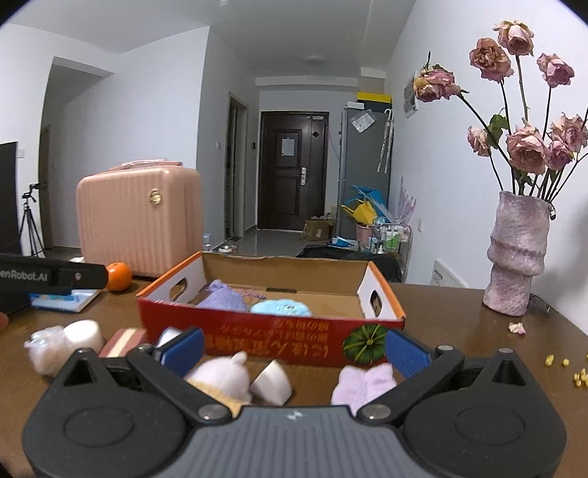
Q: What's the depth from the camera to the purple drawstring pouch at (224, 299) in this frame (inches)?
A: 15.0
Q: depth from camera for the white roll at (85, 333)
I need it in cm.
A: 27.0
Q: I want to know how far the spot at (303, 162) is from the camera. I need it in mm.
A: 4686
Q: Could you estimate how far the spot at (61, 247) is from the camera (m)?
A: 3.118
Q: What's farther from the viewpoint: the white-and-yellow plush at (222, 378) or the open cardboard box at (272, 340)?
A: open cardboard box
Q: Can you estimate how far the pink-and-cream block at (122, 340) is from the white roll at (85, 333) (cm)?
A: 12.2
